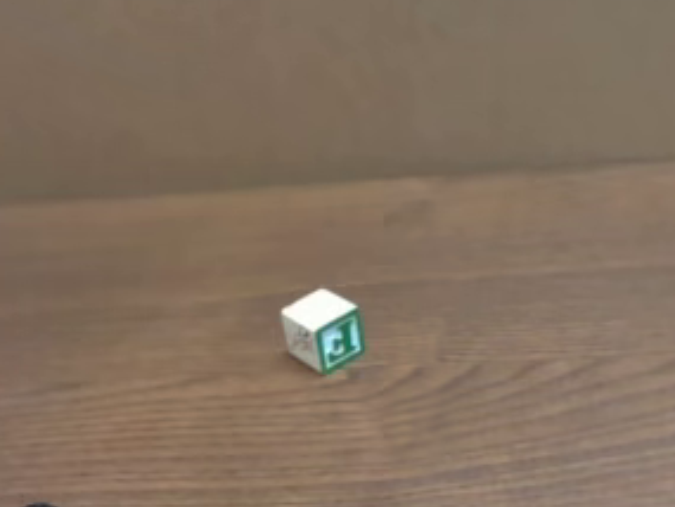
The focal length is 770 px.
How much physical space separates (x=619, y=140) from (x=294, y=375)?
33.6 centimetres

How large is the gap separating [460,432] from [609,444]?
6.8cm

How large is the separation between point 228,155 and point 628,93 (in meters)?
0.330

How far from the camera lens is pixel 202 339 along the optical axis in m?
0.458

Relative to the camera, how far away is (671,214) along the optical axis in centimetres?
50.1

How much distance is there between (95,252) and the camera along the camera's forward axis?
588mm

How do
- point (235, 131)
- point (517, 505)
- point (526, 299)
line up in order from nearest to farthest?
point (517, 505), point (526, 299), point (235, 131)

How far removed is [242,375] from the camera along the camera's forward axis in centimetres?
42.0

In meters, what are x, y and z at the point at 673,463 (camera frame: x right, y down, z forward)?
(0.142, 0.089, 0.307)

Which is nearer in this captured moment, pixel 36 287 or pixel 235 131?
pixel 36 287

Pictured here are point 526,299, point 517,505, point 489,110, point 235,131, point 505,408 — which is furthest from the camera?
point 235,131

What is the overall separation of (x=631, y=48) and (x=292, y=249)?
29.0 centimetres

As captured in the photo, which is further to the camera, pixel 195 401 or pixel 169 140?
pixel 169 140

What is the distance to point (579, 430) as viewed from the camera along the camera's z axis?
1.099ft

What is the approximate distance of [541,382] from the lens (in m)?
0.369

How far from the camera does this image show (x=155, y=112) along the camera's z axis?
66.9 cm

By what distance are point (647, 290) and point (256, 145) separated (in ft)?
1.168

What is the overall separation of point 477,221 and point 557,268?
88 millimetres

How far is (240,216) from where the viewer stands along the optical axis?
1.985ft

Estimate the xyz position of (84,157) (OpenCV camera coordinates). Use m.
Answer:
(-0.213, -0.082, 0.705)

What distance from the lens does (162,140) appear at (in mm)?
680

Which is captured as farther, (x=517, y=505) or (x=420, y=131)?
(x=420, y=131)

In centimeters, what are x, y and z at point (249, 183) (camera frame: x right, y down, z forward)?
(-7.2, -5.9, 68.0)
